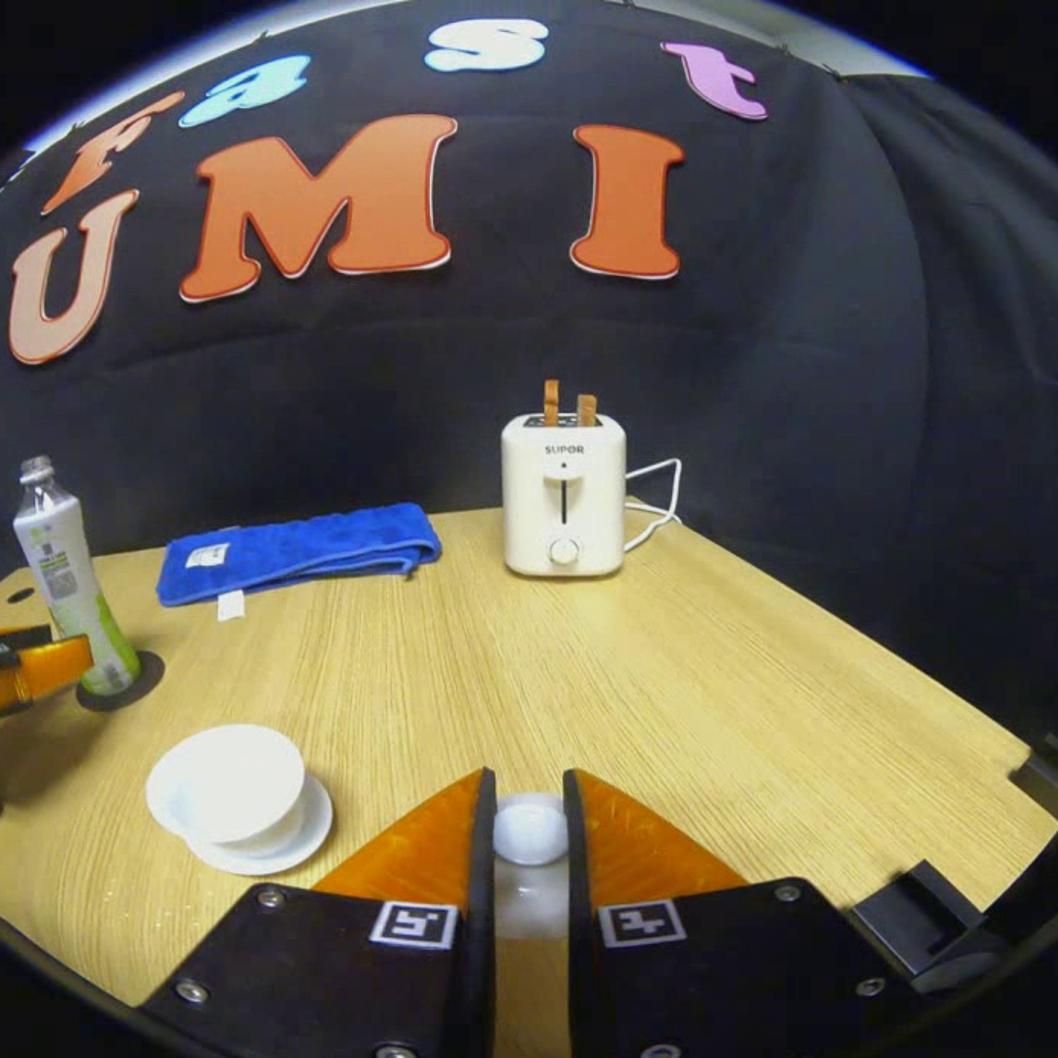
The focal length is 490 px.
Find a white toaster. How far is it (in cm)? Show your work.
Position in the image: (561, 459)
Edge pixels: (503, 494), (624, 494)
Size in the image = 624 − 503 = 121 px
Physical size ≈ 11.9 cm
Depth = focal length × physical size / size in the image = 490 × 11.9 / 121 = 48.2 cm
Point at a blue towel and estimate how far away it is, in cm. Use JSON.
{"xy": [366, 543], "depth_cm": 53.4}
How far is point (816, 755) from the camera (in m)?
0.231
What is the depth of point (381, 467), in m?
0.651
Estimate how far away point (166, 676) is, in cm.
31.8
